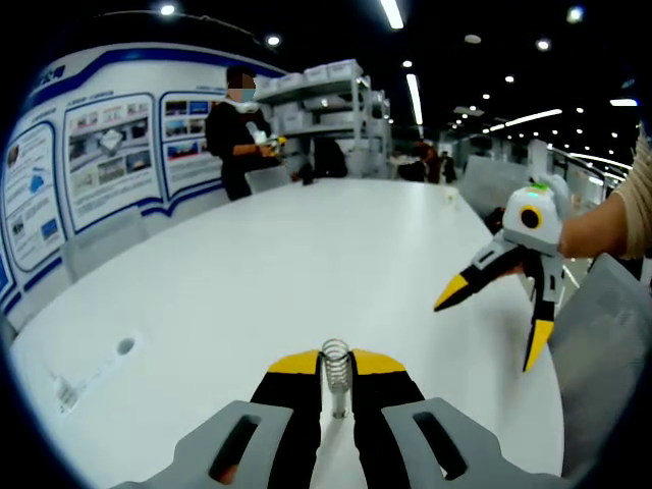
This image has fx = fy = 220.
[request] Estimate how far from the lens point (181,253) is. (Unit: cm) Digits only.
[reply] 50.9
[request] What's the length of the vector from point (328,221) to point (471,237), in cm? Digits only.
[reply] 43.0
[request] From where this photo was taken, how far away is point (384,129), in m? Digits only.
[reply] 2.892
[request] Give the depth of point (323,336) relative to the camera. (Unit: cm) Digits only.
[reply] 25.8
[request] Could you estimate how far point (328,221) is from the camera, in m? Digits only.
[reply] 0.667
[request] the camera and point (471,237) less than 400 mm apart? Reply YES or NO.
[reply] NO.
